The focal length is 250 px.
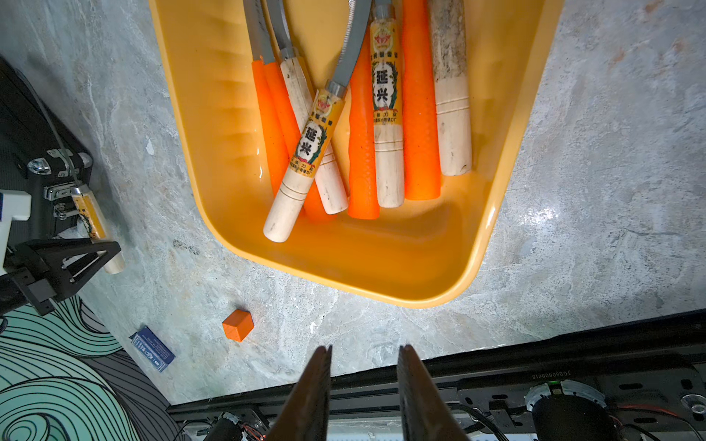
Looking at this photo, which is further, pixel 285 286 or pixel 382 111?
pixel 285 286

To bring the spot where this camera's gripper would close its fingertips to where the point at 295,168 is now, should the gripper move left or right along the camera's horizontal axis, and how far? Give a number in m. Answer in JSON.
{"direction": "left", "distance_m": 0.054}

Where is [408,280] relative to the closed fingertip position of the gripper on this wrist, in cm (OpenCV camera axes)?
(3.9, -0.3, 10.8)

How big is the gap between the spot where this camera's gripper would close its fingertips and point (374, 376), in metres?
0.301

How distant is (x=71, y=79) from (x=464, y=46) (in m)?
0.499

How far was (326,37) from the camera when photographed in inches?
8.17

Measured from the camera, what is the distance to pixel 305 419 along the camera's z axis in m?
0.065

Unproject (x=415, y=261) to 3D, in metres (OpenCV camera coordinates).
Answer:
(0.049, 0.035, 0.217)

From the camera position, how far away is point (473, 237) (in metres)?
0.162

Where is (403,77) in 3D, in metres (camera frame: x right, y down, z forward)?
(0.033, -0.100, 0.189)

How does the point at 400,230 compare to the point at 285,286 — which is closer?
the point at 400,230

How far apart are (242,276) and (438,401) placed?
358mm

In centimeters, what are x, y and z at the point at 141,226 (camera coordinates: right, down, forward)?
(-35.9, 1.4, 40.6)

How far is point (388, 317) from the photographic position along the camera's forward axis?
29.9 centimetres

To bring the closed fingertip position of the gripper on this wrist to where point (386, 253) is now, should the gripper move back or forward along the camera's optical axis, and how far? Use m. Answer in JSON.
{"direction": "forward", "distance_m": 0.134}

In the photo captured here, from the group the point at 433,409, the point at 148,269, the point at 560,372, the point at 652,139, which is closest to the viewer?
the point at 433,409

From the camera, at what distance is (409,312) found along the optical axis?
28.6 cm

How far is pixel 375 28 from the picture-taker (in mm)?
176

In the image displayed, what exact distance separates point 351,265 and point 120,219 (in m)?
0.448

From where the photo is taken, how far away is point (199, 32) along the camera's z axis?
196mm

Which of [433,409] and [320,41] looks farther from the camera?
[320,41]

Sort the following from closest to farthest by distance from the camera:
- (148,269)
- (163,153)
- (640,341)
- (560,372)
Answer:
(640,341)
(560,372)
(163,153)
(148,269)

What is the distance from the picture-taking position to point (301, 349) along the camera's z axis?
1.243 feet

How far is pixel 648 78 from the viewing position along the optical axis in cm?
15.6

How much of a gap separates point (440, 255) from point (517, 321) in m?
0.114

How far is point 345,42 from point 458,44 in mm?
81

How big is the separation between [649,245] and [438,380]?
0.764 ft
